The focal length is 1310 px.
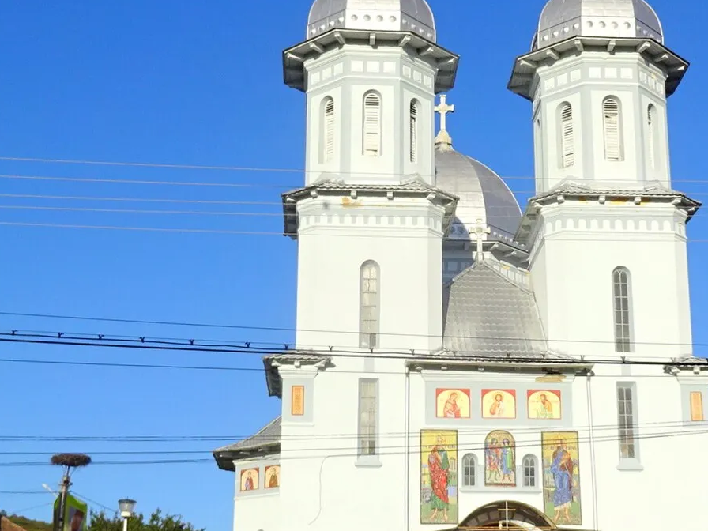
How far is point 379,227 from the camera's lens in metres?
37.8

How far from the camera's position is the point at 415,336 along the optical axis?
36864 mm

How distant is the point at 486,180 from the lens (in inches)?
1985

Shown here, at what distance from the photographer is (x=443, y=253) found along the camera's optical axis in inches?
1813

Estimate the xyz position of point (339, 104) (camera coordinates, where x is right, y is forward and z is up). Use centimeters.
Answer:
(-40, 3947, 476)

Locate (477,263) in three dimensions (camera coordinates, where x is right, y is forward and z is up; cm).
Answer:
(385, 4068, 7)

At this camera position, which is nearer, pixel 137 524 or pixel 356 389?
pixel 356 389

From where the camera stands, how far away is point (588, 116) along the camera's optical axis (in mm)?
39494

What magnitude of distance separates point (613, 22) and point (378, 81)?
298 inches

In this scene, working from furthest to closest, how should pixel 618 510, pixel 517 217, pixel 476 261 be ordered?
1. pixel 517 217
2. pixel 476 261
3. pixel 618 510

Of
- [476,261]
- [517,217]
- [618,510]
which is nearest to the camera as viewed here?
[618,510]

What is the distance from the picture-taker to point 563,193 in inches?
1510

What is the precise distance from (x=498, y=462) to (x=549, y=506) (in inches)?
70.6

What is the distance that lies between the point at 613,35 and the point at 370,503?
1618 cm

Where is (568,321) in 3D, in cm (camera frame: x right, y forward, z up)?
(617, 3738, -159)

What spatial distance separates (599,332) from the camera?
122 feet

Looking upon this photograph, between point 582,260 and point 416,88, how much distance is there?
7.47 meters

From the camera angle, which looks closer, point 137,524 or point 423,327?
point 423,327

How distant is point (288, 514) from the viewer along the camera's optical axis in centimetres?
3482

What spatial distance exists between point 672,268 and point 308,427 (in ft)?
37.6

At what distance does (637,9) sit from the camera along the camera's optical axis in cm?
4096

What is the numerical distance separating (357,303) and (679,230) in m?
9.76
